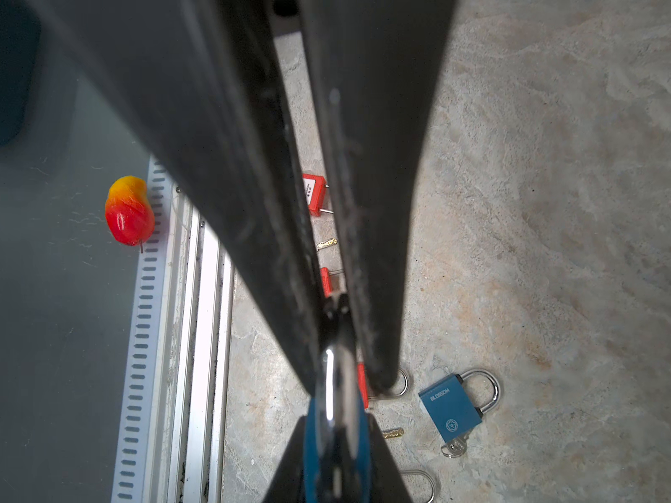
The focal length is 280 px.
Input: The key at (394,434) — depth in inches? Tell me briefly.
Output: Looks like 10.6 in.
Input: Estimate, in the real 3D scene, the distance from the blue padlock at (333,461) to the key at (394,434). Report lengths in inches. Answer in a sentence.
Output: I get 10.0 in.
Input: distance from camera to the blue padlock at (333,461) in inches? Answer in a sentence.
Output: I'd estimate 2.3 in.
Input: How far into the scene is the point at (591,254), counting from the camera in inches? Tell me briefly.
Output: About 10.9 in.
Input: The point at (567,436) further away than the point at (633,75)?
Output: no
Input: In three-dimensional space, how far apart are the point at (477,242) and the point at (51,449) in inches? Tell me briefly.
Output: Roughly 21.7 in.
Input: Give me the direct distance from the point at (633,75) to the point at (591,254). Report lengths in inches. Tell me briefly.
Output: About 7.0 in, straight-line.
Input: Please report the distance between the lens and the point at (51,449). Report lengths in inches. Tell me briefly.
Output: Maybe 12.7 in.
